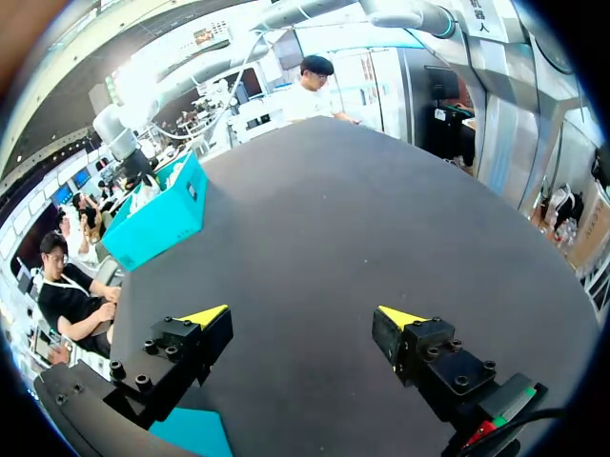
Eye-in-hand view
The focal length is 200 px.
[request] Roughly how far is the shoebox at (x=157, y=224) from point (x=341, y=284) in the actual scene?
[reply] Around 441 mm
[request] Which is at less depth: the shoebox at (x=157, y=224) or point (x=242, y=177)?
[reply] The shoebox at (x=157, y=224)
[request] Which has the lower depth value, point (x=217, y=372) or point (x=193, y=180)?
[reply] Point (x=217, y=372)
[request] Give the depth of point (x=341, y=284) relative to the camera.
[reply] Around 272 mm
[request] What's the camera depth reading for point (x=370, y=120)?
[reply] Around 1786 mm
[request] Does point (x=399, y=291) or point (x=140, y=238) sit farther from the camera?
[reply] Point (x=140, y=238)
